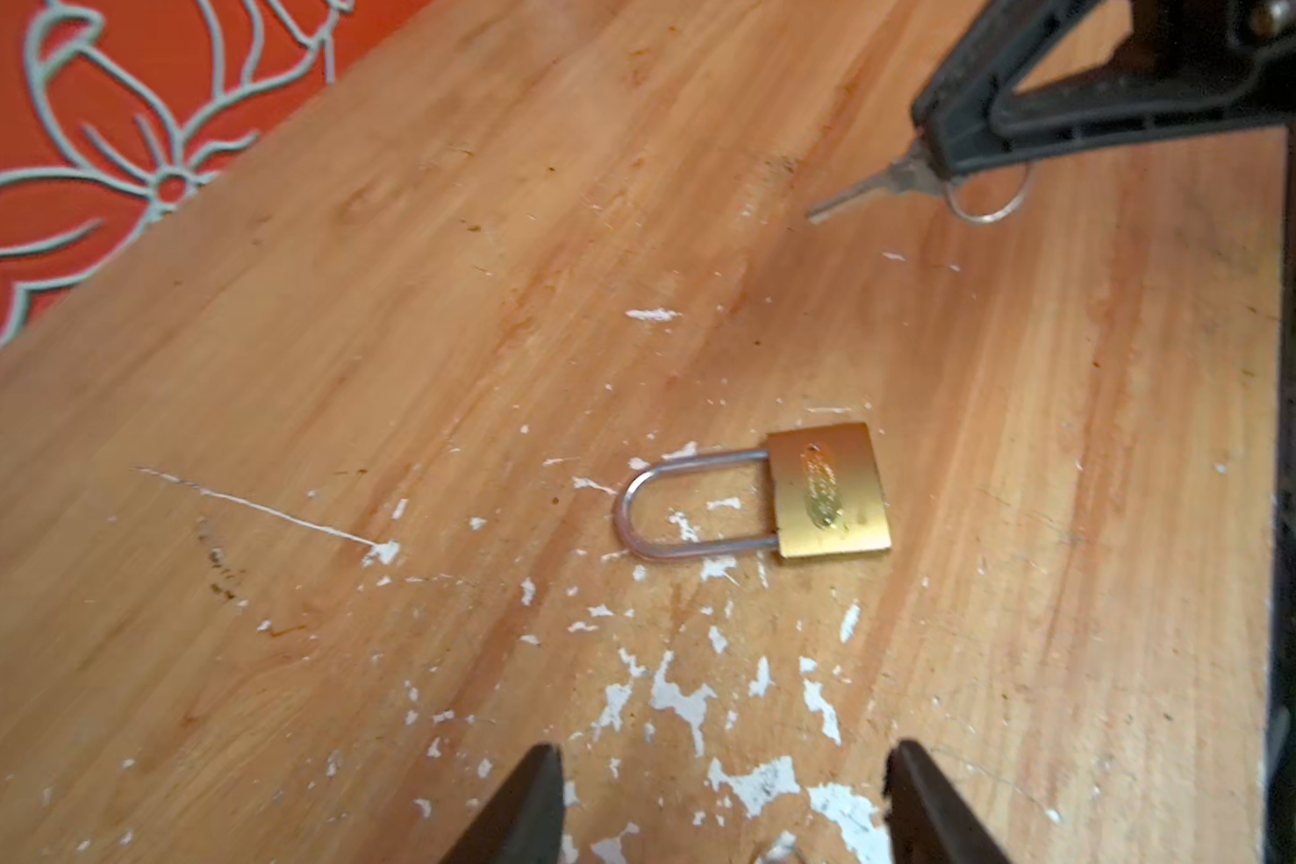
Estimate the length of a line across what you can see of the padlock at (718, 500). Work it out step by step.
Physical size ≈ 11.8 cm
Endpoints: (614, 510), (880, 486)
Apparent size = √((880 − 614)² + (510 − 486)²) = 267 px
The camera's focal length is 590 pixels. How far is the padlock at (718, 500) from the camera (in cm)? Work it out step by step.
Depth = focal length × physical size / apparent size = 590 × 11.8 / 267 = 26.1 cm
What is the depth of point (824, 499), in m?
0.25
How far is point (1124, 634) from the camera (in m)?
0.22
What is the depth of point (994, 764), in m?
0.20
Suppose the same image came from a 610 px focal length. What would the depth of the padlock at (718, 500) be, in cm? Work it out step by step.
Depth = focal length × physical size / apparent size = 610 × 11.8 / 267 = 27.0 cm
